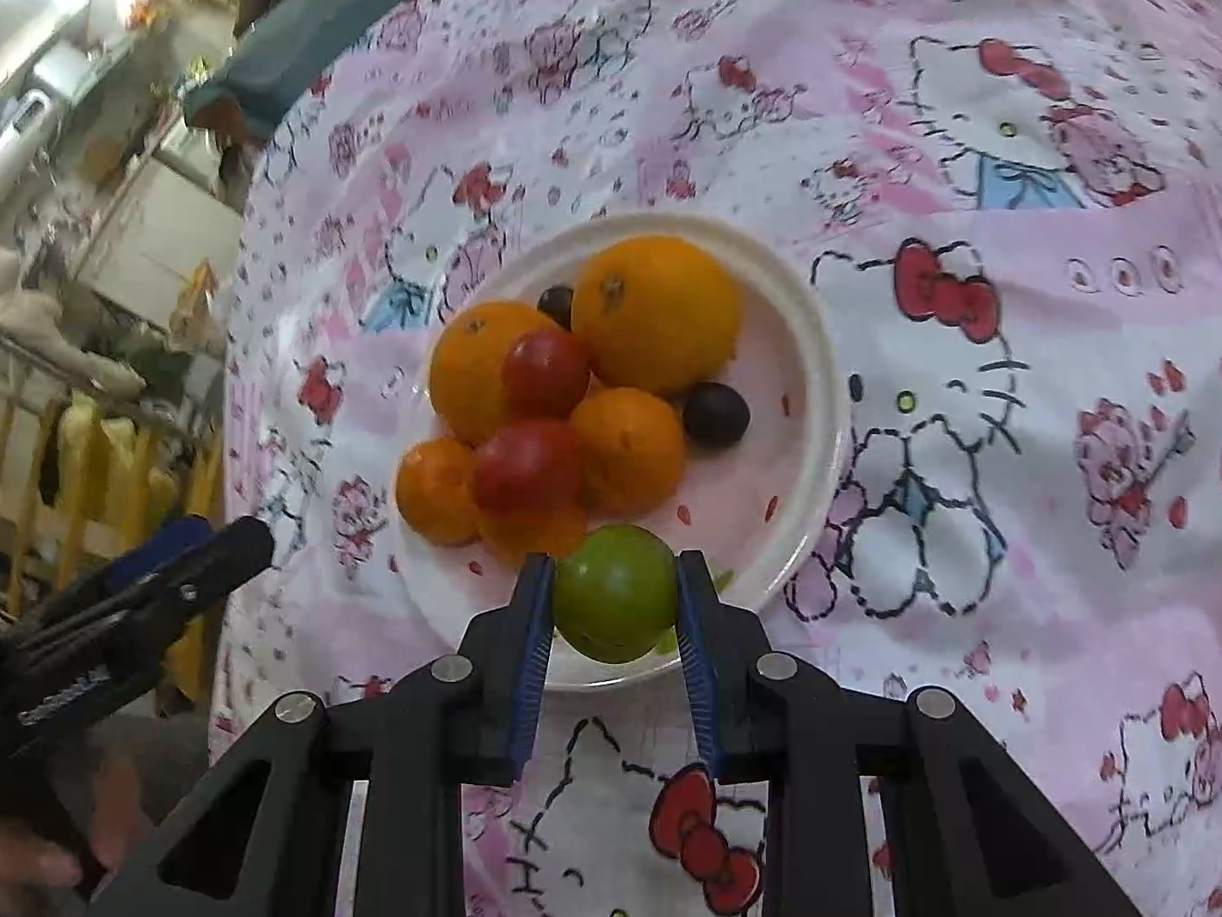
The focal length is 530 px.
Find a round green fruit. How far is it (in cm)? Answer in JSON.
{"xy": [614, 591], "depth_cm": 11.0}
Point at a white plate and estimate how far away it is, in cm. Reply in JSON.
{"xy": [812, 345], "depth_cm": 16.9}
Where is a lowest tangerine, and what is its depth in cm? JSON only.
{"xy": [533, 530], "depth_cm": 17.8}
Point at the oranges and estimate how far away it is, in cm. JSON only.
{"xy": [657, 315], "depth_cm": 17.2}
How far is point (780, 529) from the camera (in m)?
0.154
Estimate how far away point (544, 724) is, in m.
0.180
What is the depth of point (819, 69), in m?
0.223
